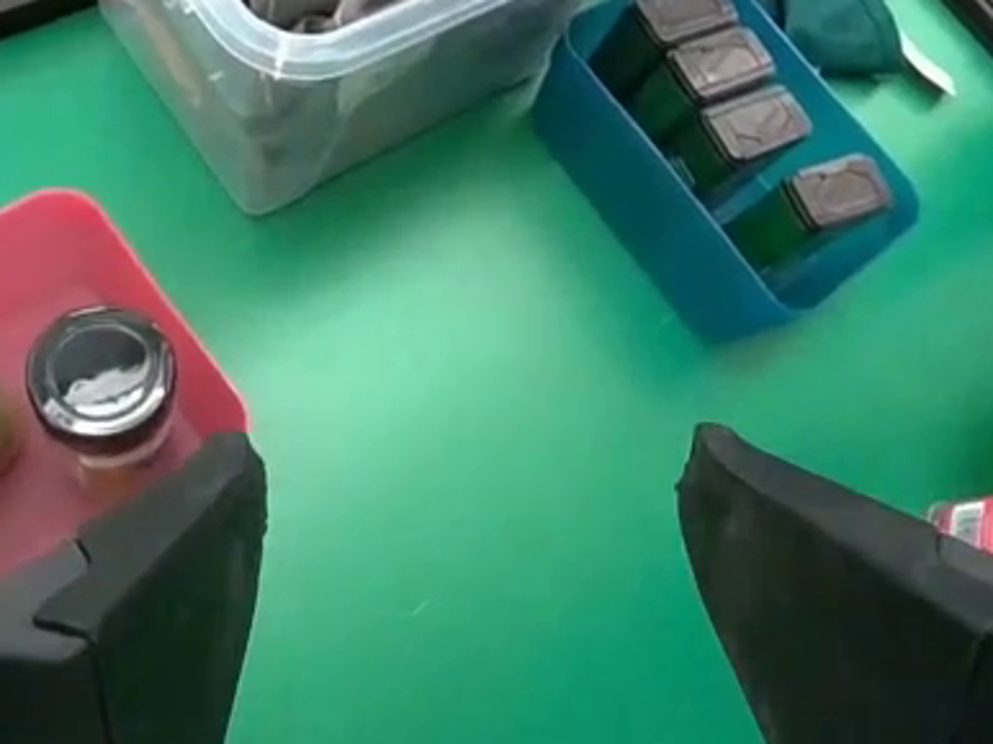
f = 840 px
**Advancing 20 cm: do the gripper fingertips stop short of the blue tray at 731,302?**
yes

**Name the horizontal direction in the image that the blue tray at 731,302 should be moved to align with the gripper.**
left

